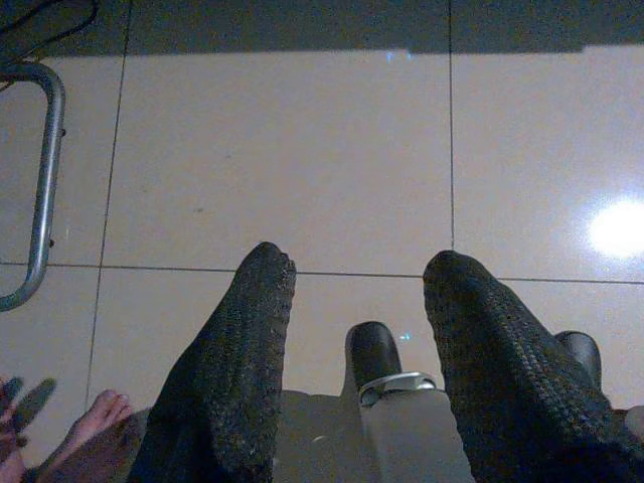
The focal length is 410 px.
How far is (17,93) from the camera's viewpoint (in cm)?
73.6

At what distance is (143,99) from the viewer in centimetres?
71.7

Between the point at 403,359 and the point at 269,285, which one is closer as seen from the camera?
the point at 269,285

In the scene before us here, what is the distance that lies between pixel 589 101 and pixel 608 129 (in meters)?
0.054

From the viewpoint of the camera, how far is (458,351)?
0.083 m

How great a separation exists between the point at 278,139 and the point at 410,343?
0.388 m

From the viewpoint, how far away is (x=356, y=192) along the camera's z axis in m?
0.660

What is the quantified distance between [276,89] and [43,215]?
0.439m

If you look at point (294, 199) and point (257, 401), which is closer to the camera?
point (257, 401)

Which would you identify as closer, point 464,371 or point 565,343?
point 464,371

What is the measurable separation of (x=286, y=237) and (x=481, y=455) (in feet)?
1.964

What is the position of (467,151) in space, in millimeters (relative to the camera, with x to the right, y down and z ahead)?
(229, -144, 655)

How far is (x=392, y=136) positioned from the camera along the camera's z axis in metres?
0.668

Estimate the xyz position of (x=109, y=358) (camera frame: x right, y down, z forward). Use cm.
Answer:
(-34.7, 18.9, 67.0)

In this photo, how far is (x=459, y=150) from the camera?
65.6 cm

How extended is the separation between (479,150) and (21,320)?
2.625ft

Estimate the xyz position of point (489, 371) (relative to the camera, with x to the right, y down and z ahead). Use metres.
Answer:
(0.028, 0.022, 0.070)

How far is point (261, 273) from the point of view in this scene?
86 millimetres

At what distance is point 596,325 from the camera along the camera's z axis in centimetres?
60.9

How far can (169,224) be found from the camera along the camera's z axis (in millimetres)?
684

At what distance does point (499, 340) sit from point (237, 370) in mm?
43
